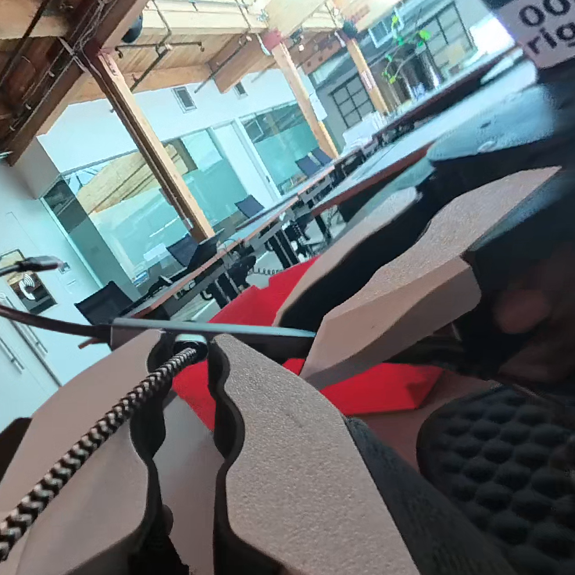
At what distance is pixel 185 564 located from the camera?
308 millimetres

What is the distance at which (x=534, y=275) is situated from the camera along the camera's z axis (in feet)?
0.515

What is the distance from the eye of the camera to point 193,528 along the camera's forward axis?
349 mm

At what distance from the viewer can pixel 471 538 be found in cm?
7.4

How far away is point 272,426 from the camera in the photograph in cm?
9.8

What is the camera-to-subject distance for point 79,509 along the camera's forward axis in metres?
0.068

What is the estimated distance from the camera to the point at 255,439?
0.093 meters
